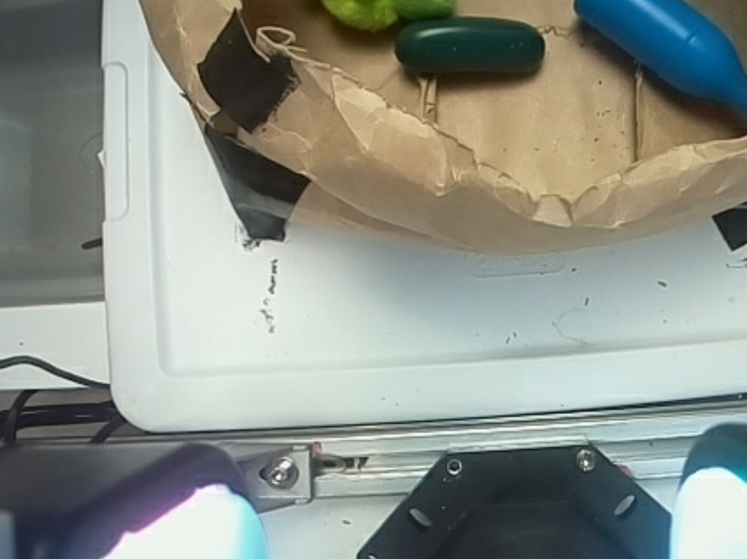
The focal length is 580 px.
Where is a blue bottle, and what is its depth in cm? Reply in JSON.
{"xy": [625, 4], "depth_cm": 25.7}
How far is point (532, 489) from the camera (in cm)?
25.6
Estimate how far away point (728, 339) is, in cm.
27.7
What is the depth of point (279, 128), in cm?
17.6
